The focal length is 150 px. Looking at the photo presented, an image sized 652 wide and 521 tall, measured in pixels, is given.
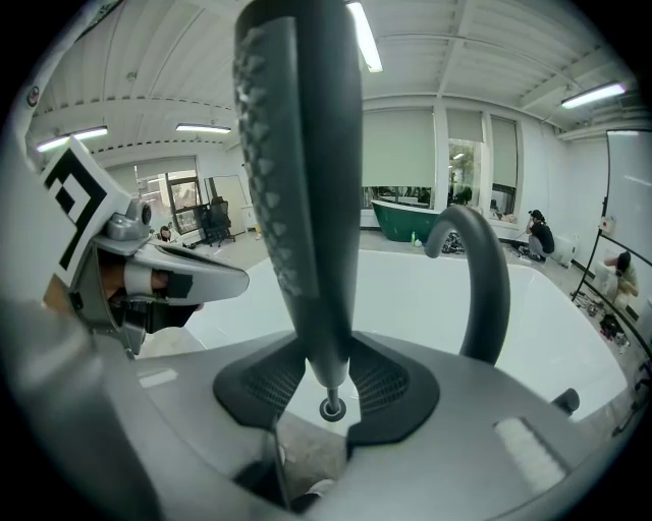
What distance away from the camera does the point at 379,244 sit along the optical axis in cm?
238.7

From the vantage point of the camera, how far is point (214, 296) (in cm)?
12.8

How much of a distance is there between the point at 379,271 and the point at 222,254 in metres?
2.91

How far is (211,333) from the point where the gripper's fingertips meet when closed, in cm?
47.2

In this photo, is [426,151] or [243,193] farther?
[243,193]

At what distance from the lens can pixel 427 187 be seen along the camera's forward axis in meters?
2.53

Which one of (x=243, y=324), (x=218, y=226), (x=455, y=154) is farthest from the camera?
(x=218, y=226)

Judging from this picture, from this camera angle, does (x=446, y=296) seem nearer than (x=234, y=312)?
No

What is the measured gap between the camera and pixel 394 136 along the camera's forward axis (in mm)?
2335

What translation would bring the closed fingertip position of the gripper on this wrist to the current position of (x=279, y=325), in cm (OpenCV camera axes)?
(-15.3, 16.7, 35.9)

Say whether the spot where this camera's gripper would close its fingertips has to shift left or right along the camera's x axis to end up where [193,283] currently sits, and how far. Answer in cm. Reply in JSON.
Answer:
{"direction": "left", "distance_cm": 11.6}

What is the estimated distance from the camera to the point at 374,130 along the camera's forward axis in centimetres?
241.6

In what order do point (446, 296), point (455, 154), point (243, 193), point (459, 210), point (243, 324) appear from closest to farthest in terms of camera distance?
point (459, 210), point (243, 324), point (446, 296), point (455, 154), point (243, 193)

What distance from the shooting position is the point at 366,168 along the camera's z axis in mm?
2811

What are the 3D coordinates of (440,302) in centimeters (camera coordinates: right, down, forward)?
(52.6, 21.3, 61.6)

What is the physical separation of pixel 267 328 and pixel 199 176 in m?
5.14

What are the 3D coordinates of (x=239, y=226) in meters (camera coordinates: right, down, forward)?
(-2.630, -0.927, 4.148)

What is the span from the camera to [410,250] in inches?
81.66

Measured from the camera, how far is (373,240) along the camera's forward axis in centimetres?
257.2

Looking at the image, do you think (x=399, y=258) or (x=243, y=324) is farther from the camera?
(x=399, y=258)

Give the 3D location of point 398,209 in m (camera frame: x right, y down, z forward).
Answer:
(1.061, -0.737, 2.159)

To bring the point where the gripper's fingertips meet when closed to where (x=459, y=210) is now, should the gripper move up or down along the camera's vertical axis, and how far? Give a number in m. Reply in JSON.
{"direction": "up", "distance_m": 0.097}

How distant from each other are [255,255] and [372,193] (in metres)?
2.56

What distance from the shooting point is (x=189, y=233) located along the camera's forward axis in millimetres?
3338

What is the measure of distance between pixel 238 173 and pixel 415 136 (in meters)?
4.79

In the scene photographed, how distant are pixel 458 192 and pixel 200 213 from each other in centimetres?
589.1

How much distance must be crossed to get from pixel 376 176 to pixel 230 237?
3659 mm
